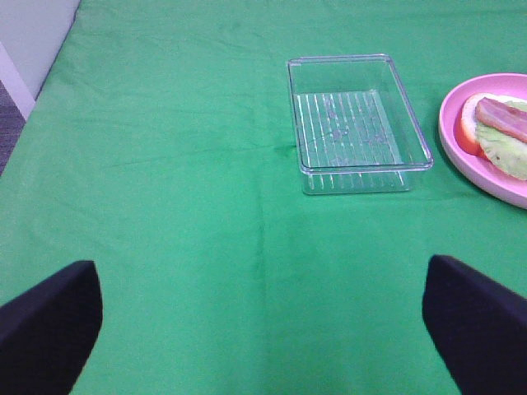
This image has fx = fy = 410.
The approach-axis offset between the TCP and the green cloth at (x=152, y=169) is 13.6 in.
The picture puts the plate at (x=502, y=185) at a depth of 16.4 in.
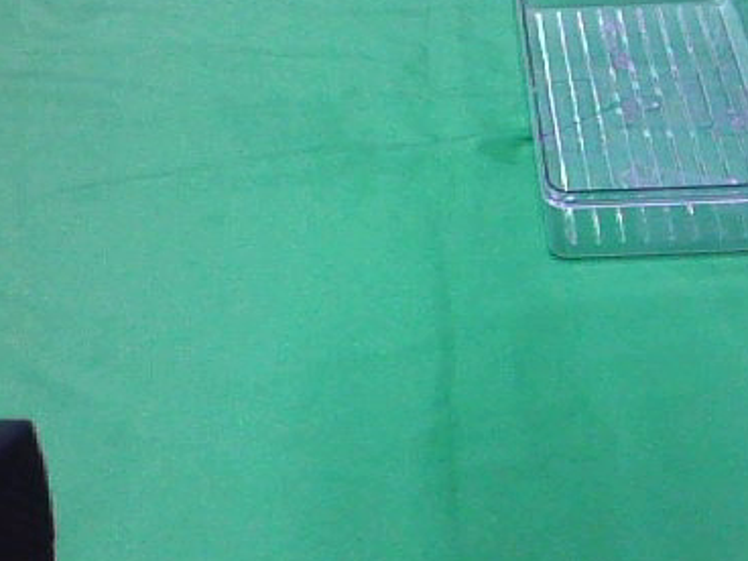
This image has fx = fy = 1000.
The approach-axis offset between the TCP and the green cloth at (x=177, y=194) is 13.6 in.
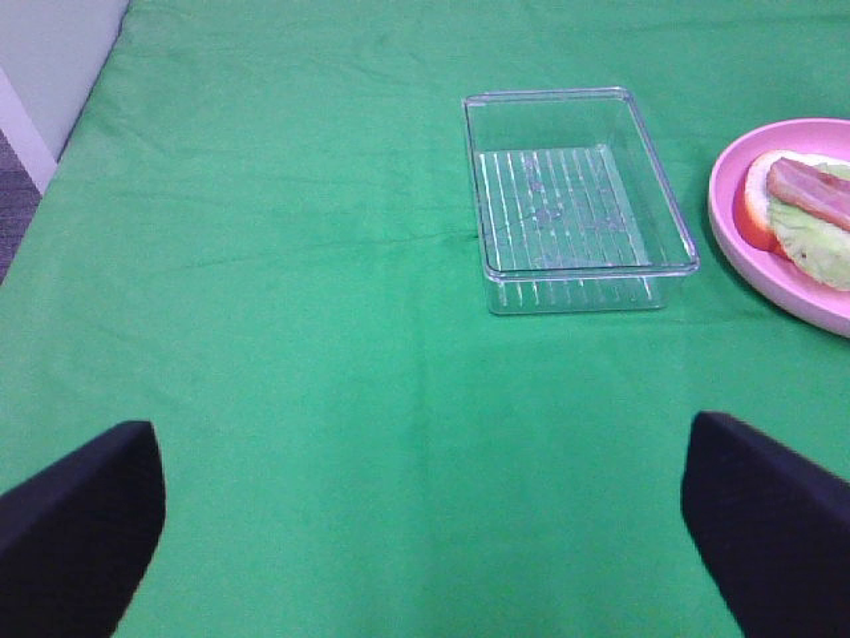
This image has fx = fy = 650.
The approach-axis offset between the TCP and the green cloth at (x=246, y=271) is 13.6 in.
